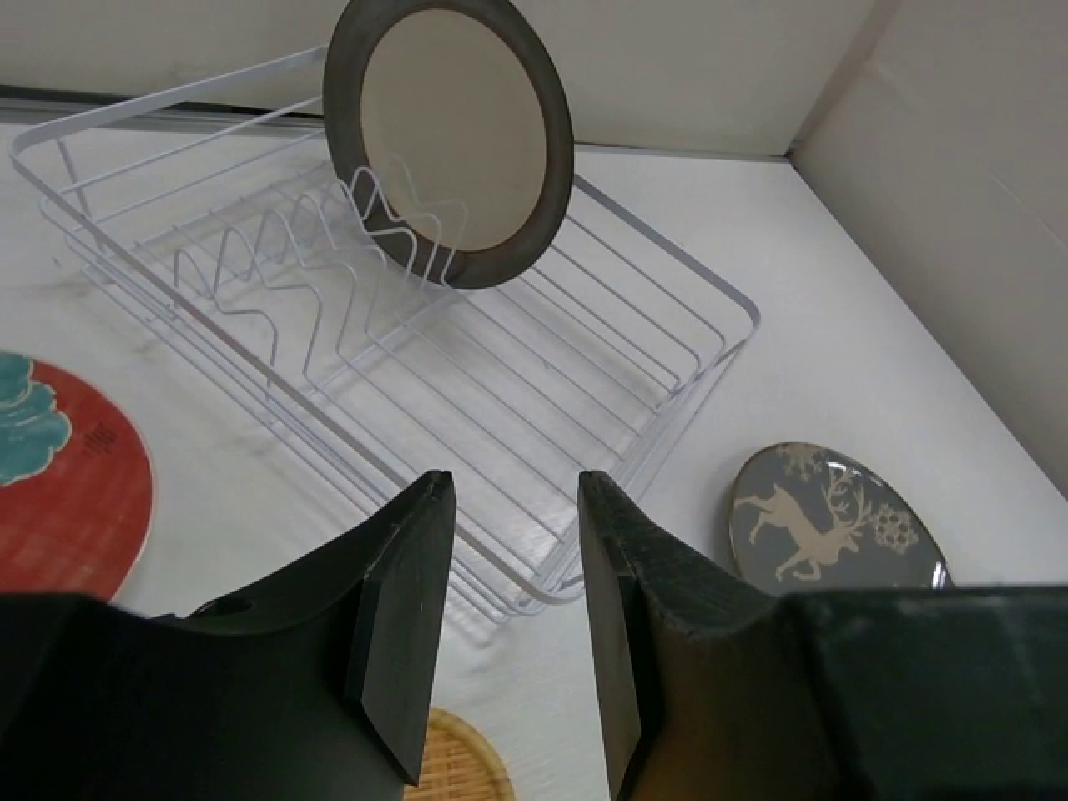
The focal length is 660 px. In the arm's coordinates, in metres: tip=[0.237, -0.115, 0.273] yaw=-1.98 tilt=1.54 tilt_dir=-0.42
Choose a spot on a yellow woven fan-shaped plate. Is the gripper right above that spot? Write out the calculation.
Yellow woven fan-shaped plate: pixel (461, 766)
Where the gripper would land: (371, 727)
Offset right in the picture ≈ 0.049 m
Offset up in the picture ≈ -0.019 m
Picture right, in the arm's axes = (cos(yaw), sin(yaw)) = (cos(-1.98), sin(-1.98)) = (-0.398, -0.917)
Picture up, in the arm's axes = (-sin(yaw), cos(yaw)) = (0.917, -0.398)
Move = offset right × picture right + offset up × picture up = 0.049 × (-0.398, -0.917) + (-0.019) × (0.917, -0.398) = (-0.037, -0.037) m
Target = tip + move = (0.237, -0.115) + (-0.037, -0.037) = (0.200, -0.152) m
Distance to move = √((-0.037)² + (-0.037)²) = 0.052 m
Lined up (within 0.02 m)? 0.052 ≥ 0.02, so no
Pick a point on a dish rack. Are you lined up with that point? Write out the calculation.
Dish rack: pixel (224, 234)
Where the gripper would land: (371, 727)
Offset right in the picture ≈ -0.166 m
Offset up in the picture ≈ 0.335 m
Picture right, in the arm's axes = (cos(yaw), sin(yaw)) = (cos(-1.98), sin(-1.98)) = (-0.398, -0.917)
Picture up, in the arm's axes = (-sin(yaw), cos(yaw)) = (0.917, -0.398)
Move = offset right × picture right + offset up × picture up = -0.166 × (-0.398, -0.917) + 0.335 × (0.917, -0.398) = (0.373, 0.019) m
Target = tip + move = (0.237, -0.115) + (0.373, 0.019) = (0.610, -0.096) m
Distance to move = √(0.373² + 0.019²) = 0.373 m
Lined up (within 0.02 m)? 0.373 ≥ 0.02, so no
